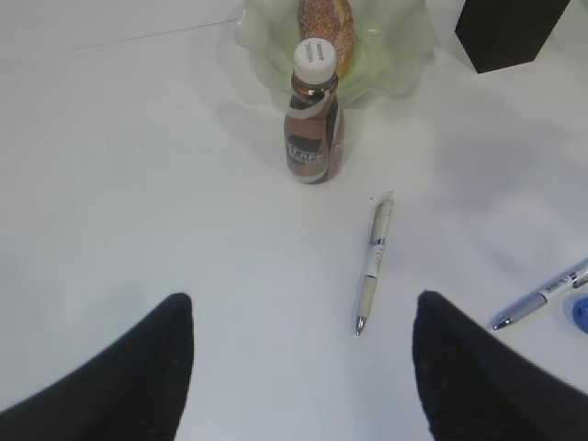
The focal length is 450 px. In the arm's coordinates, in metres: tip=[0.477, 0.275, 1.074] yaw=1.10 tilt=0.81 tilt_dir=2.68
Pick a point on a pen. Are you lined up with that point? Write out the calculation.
Pen: at (382, 215)
Spot straight below the gripper: (301, 391)
Error right in the image ~ 0.081 m
Error up in the image ~ 0.161 m
Image right, in the arm's axes = (cos(yaw), sin(yaw)) = (cos(1.10), sin(1.10)) = (0.454, 0.891)
Image up, in the arm's axes = (-sin(yaw), cos(yaw)) = (-0.891, 0.454)
Move = error right * image right + error up * image up = 0.081 * (0.454, 0.891) + 0.161 * (-0.891, 0.454) = (-0.107, 0.145) m
New position = tip + move = (0.477, 0.275) + (-0.107, 0.145) = (0.370, 0.420) m
Distance to move = sqrt((-0.107)**2 + 0.145**2) = 0.180 m
Lined up (within 0.02 m)? 0.180 >= 0.02, so no
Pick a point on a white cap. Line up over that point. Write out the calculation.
White cap: at (315, 57)
Spot straight below the gripper: (301, 391)
Error right in the image ~ 0.010 m
Error up in the image ~ 0.221 m
Image right, in the arm's axes = (cos(yaw), sin(yaw)) = (cos(1.10), sin(1.10)) = (0.454, 0.891)
Image up, in the arm's axes = (-sin(yaw), cos(yaw)) = (-0.891, 0.454)
Move = error right * image right + error up * image up = 0.010 * (0.454, 0.891) + 0.221 * (-0.891, 0.454) = (-0.192, 0.109) m
New position = tip + move = (0.477, 0.275) + (-0.192, 0.109) = (0.285, 0.384) m
Distance to move = sqrt((-0.192)**2 + 0.109**2) = 0.221 m
Lined up to begin with (within 0.02 m)? 0.221 >= 0.02, so no
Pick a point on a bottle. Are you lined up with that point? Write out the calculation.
Bottle: at (313, 124)
Spot straight below the gripper: (301, 391)
Error right in the image ~ 0.010 m
Error up in the image ~ 0.204 m
Image right, in the arm's axes = (cos(yaw), sin(yaw)) = (cos(1.10), sin(1.10)) = (0.454, 0.891)
Image up, in the arm's axes = (-sin(yaw), cos(yaw)) = (-0.891, 0.454)
Move = error right * image right + error up * image up = 0.010 * (0.454, 0.891) + 0.204 * (-0.891, 0.454) = (-0.177, 0.102) m
New position = tip + move = (0.477, 0.275) + (-0.177, 0.102) = (0.300, 0.377) m
Distance to move = sqrt((-0.177)**2 + 0.102**2) = 0.204 m
Lined up (within 0.02 m)? 0.204 >= 0.02, so no
